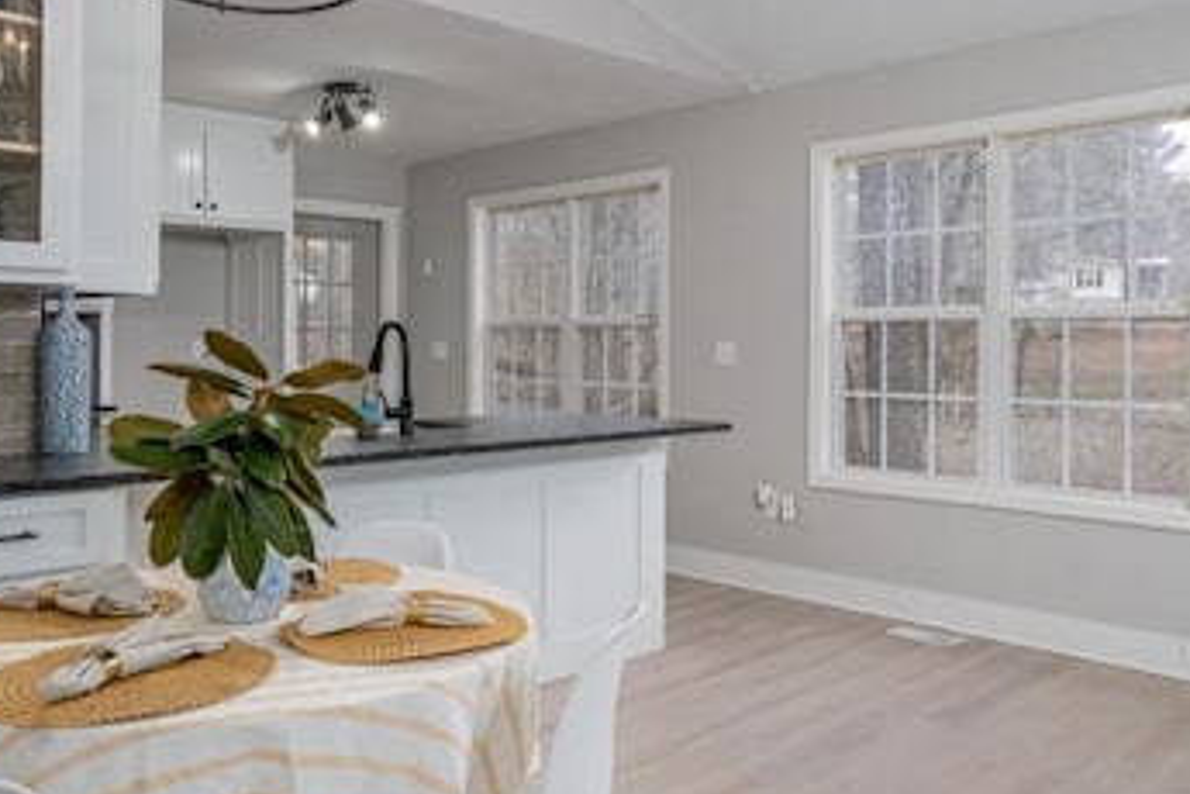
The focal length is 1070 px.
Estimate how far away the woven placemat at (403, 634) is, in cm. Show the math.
Edge pixels: (283, 643), (524, 614)
True span ≈ 37.1 cm
Span in pixels = √((524 - 283)² + (643 - 614)²) = 243 px
Distance = focal length · true span / span in pixels = 1070 · 37.1 / 243 = 163.4 cm
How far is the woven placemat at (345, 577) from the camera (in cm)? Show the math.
Edge pixels: (289, 590), (400, 569)
True span ≈ 21.8 cm
Span in pixels = √((400 - 289)² + (590 - 569)²) = 113 px
Distance = focal length · true span / span in pixels = 1070 · 21.8 / 113 = 206.4 cm
